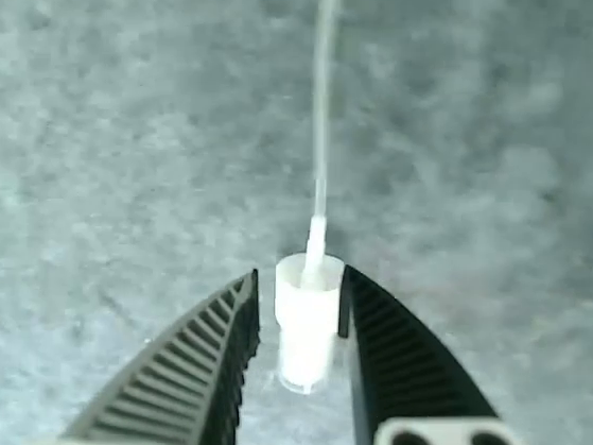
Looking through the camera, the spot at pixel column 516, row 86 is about 13.0 cm away.
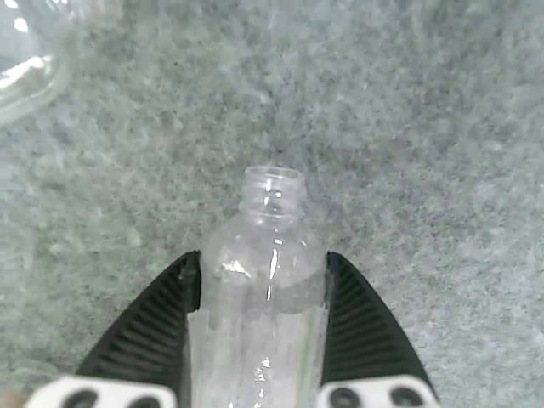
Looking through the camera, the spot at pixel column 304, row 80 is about 12.9 cm away.
